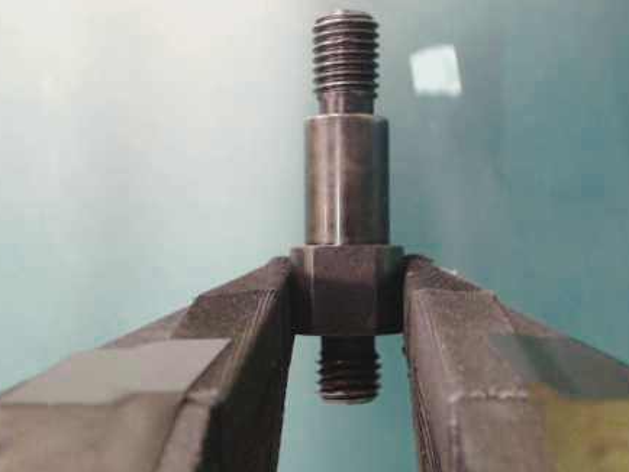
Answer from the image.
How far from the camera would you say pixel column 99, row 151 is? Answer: 9.5 inches
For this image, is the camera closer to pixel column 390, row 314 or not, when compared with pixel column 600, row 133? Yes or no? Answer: yes
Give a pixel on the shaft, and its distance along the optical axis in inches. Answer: column 347, row 193, 5.4 inches
